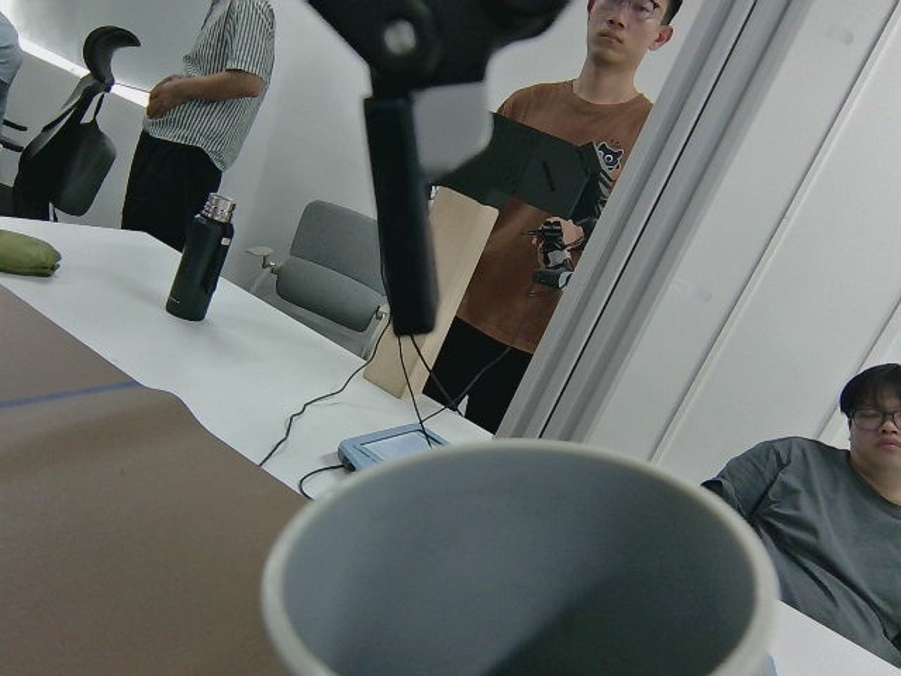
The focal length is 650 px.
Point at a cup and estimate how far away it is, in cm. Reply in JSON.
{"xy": [524, 556], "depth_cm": 14.6}
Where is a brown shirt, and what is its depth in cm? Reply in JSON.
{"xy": [504, 306], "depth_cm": 152.6}
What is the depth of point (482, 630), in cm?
14.8
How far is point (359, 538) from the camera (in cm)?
12.8
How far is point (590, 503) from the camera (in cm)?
13.9
